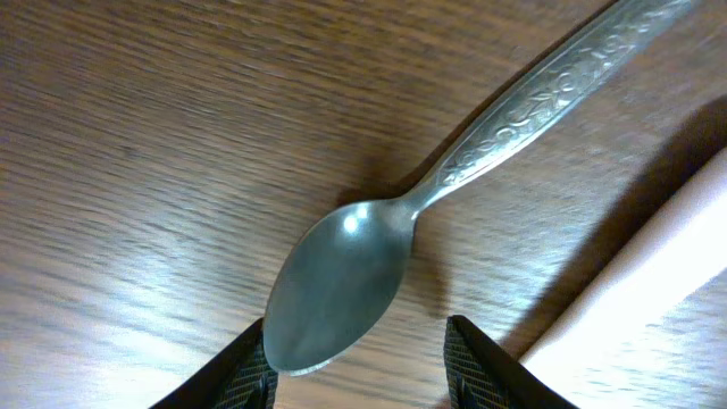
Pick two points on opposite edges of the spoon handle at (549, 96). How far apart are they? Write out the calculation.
Actual span ≈ 1.2 cm
Endpoints: (529, 72), (564, 114)
Apparent span = √((564 - 529)² + (114 - 72)²) = 55 px
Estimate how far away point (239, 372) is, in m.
0.07
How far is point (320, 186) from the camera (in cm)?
8.9
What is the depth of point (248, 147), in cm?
8.6
